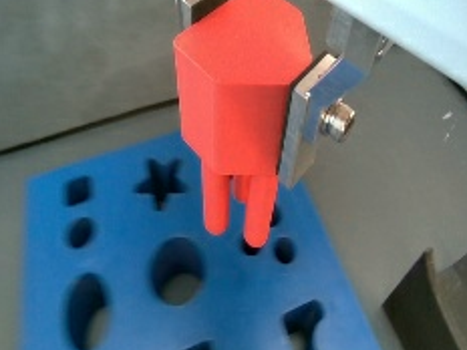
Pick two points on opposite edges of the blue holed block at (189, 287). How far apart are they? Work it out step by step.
Actual span ≈ 23.6 cm
Edge pixels: (25, 287), (351, 287)
Span in the image = 351 - 25 = 326 px
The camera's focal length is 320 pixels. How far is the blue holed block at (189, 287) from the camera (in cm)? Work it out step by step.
Distance = focal length * actual span / span in the image = 320 * 23.6 / 326 = 23.2 cm
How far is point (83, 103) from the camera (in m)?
0.360
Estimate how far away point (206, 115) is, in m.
0.132
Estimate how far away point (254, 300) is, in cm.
22.4
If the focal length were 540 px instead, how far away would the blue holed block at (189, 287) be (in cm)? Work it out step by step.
Distance = focal length * actual span / span in the image = 540 * 23.6 / 326 = 39.1 cm
